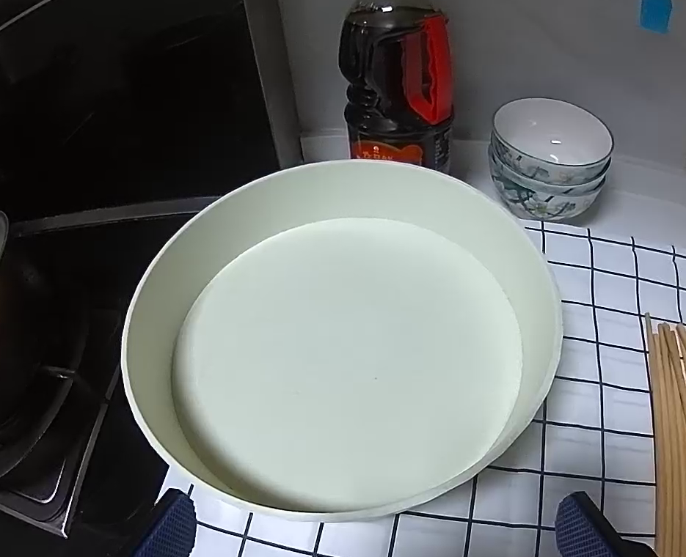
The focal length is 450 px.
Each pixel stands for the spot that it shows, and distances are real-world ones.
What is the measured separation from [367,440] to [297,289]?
0.14 metres

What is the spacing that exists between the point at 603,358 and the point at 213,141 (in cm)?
41.0

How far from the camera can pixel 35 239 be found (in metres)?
0.54

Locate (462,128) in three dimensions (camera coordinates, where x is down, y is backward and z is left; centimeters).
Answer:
(-16.9, -46.6, -12.6)

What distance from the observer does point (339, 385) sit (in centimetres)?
29.6

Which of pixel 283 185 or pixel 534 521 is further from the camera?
pixel 283 185

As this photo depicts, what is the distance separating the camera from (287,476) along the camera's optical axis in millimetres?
257

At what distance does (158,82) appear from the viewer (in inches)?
15.13

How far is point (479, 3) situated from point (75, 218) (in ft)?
1.77

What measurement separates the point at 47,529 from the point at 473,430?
339 mm

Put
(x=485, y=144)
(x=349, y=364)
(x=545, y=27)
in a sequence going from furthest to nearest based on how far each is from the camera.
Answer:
1. (x=485, y=144)
2. (x=545, y=27)
3. (x=349, y=364)

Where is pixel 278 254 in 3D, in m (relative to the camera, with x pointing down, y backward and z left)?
(-0.021, -0.386, 0.055)

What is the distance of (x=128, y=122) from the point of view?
1.384 ft

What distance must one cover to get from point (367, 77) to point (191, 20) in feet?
0.54

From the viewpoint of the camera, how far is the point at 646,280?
0.35 metres

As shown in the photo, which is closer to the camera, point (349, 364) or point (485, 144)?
point (349, 364)

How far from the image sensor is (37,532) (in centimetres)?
26.2

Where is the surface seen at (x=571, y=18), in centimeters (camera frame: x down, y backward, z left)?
(-26.6, -34.5, -20.8)

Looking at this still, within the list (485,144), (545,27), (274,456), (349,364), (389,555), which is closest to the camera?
(389,555)

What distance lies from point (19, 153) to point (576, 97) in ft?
2.17

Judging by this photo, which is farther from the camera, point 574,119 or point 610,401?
point 574,119

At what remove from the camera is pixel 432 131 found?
37.3 cm

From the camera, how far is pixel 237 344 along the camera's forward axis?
0.33 m
